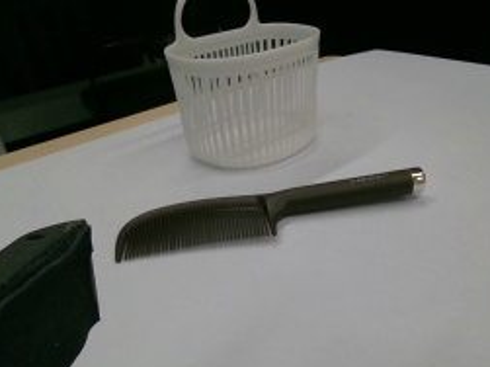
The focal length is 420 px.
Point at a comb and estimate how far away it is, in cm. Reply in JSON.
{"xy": [258, 211], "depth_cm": 29.0}
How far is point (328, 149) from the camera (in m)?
0.388
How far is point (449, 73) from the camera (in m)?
0.579
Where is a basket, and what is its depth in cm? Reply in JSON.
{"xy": [245, 88], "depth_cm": 31.5}
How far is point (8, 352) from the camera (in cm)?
6.4
